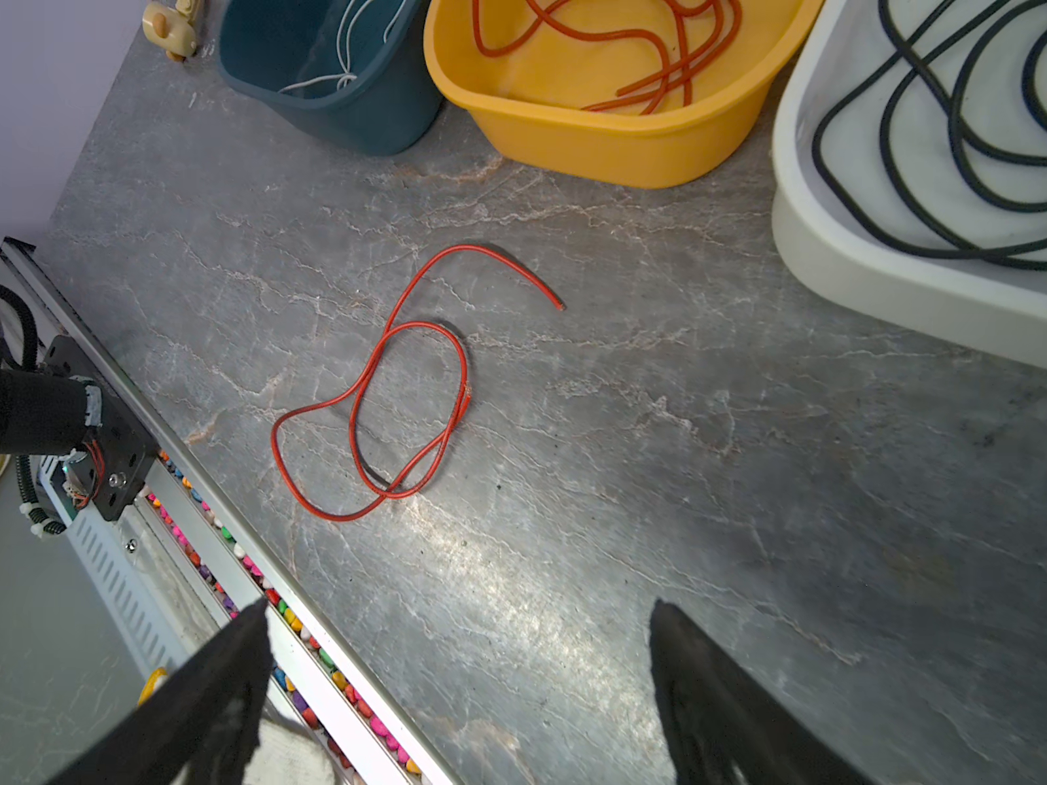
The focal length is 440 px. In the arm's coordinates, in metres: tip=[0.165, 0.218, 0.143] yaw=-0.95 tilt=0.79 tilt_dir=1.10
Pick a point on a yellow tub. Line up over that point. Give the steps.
Yellow tub: at (680, 140)
Going straight down, the gripper lands at: (569, 545)
Offset right in the image ≈ 0.062 m
Offset up in the image ≈ 0.151 m
Image right, in the arm's axes = (cos(yaw), sin(yaw)) = (cos(-0.95), sin(-0.95)) = (0.582, -0.813)
Image up, in the arm's axes = (-sin(yaw), cos(yaw)) = (0.813, 0.582)
Move = offset right × image right + offset up × image up = 0.062 × (0.582, -0.813) + 0.151 × (0.813, 0.582) = (0.159, 0.037) m
Target = tip + move = (0.165, 0.218) + (0.159, 0.037) = (0.324, 0.255) m
Length of the move = √(0.159² + 0.037²) = 0.163 m
Lined up before moving (within 0.02 m)? 0.163 ≥ 0.02, so no
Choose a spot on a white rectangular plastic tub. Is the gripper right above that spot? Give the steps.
White rectangular plastic tub: at (946, 301)
Going straight down, the gripper lands at: (569, 545)
Offset right in the image ≈ 0.124 m
Offset up in the image ≈ 0.076 m
Image right, in the arm's axes = (cos(yaw), sin(yaw)) = (cos(-0.95), sin(-0.95)) = (0.582, -0.813)
Image up, in the arm's axes = (-sin(yaw), cos(yaw)) = (0.813, 0.582)
Move = offset right × image right + offset up × image up = 0.124 × (0.582, -0.813) + 0.076 × (0.813, 0.582) = (0.134, -0.057) m
Target = tip + move = (0.165, 0.218) + (0.134, -0.057) = (0.299, 0.161) m
Length of the move = √(0.134² + (-0.057)²) = 0.146 m
Lined up (within 0.02 m)? 0.146 ≥ 0.02, so no
